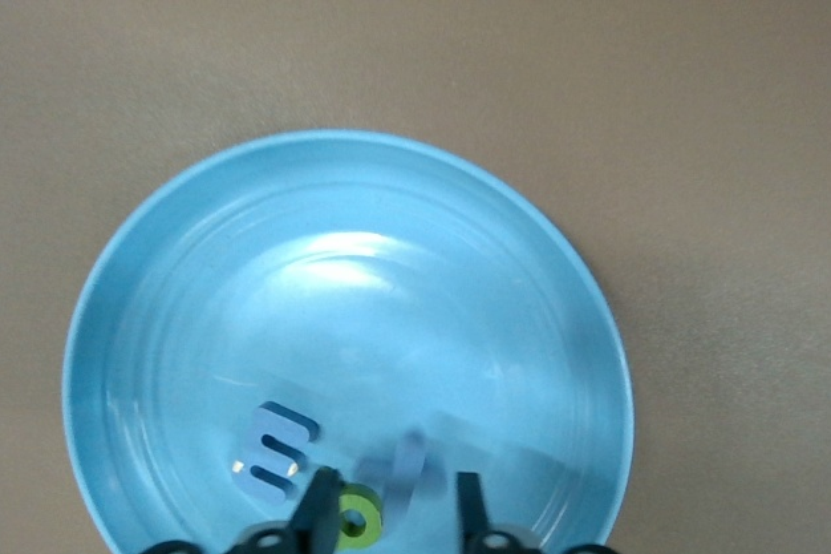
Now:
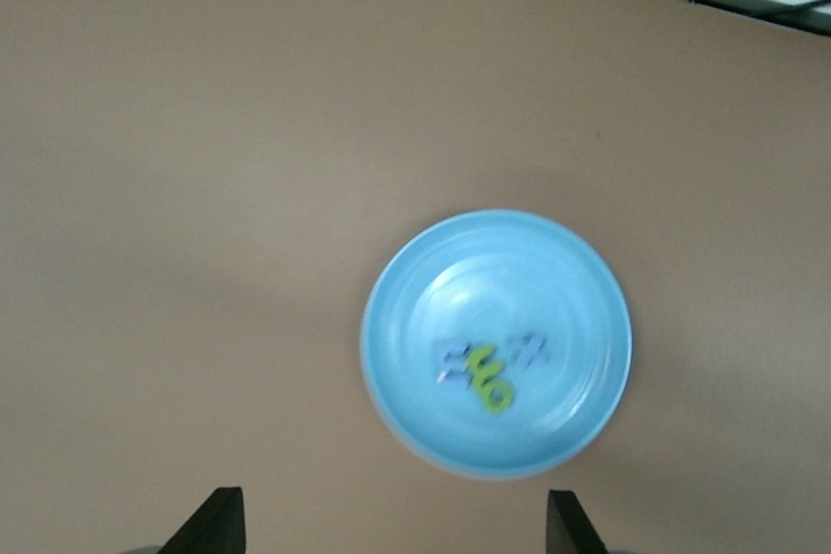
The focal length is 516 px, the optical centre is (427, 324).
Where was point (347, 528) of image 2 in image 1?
out of view
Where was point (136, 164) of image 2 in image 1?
out of view
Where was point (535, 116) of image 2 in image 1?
out of view
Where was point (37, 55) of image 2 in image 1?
out of view
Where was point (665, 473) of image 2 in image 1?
out of view
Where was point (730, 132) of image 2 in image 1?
out of view
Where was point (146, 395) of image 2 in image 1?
out of view
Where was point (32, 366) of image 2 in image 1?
out of view
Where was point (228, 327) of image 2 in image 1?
out of view
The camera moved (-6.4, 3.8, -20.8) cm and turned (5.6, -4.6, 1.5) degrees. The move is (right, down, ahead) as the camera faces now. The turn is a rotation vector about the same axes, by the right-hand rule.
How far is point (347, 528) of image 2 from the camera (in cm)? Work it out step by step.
In image 1: out of view, so can't triangulate
Depth by eye ≈ 43.7 cm
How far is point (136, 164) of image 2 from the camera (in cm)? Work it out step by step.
In image 1: out of view, so can't triangulate
Depth by eye ≈ 44.3 cm
